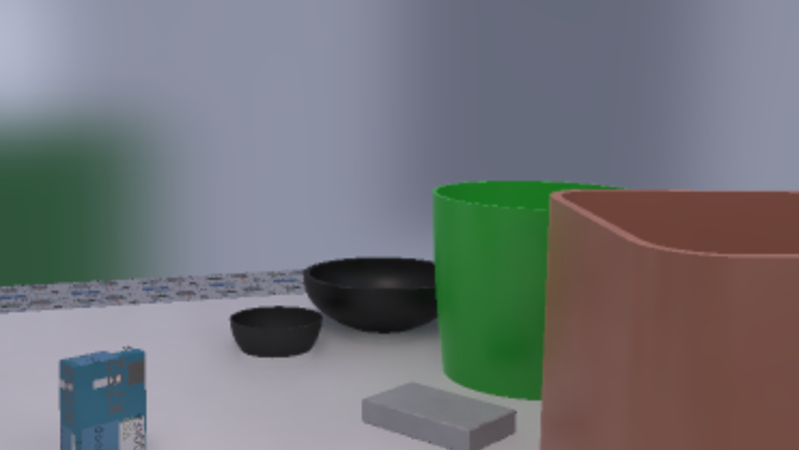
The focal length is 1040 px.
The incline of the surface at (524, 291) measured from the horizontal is 85 deg.
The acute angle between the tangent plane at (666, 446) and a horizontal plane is 90 deg.
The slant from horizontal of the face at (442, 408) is 0 deg.
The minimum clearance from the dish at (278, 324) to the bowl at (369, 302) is 10 mm.
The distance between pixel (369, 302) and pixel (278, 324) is 71 mm.
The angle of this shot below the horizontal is 9 deg.
